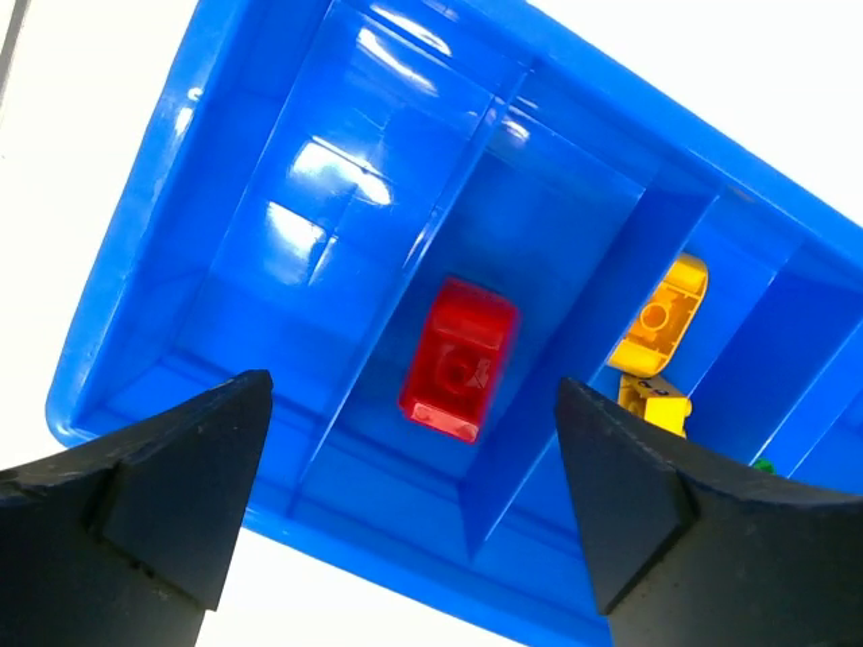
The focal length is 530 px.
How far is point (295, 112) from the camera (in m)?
0.230
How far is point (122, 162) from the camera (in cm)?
23.6
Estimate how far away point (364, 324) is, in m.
0.258
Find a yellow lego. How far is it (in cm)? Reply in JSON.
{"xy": [654, 401], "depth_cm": 23.9}
